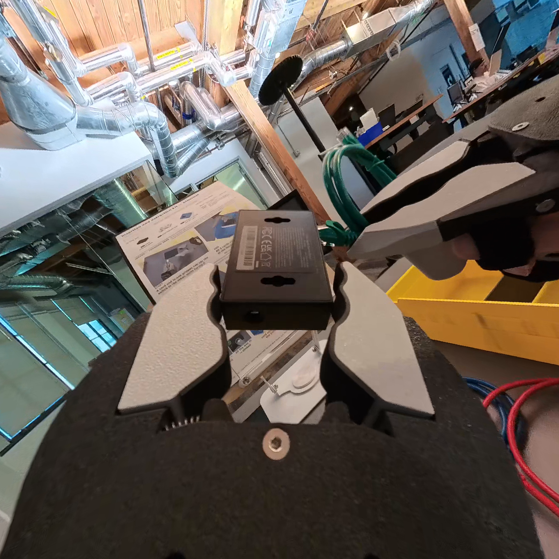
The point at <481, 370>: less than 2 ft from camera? Yes
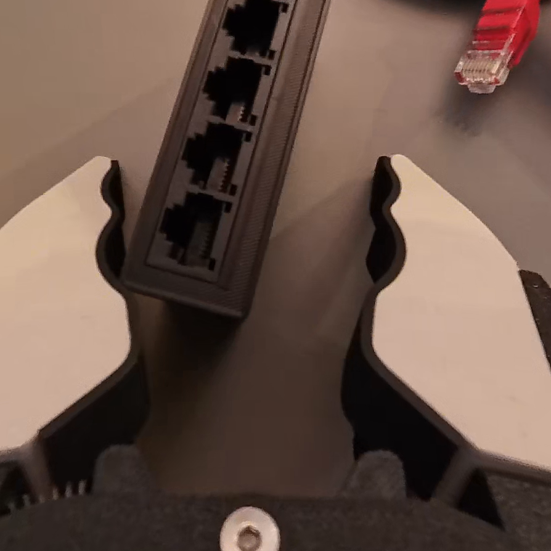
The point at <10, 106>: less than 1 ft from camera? Yes
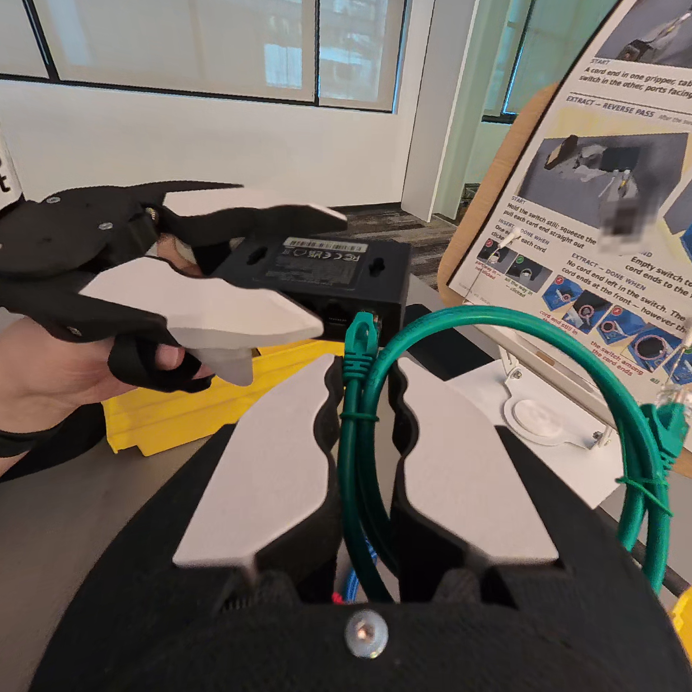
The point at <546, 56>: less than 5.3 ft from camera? No
